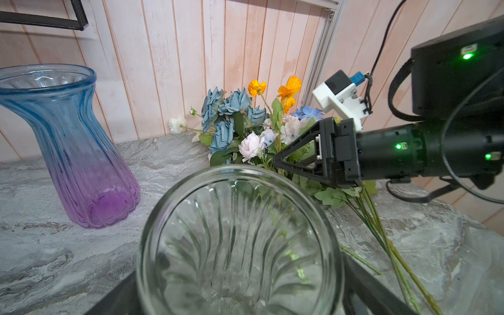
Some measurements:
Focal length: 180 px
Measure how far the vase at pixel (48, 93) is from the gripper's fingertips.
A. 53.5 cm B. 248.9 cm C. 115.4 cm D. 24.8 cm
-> D
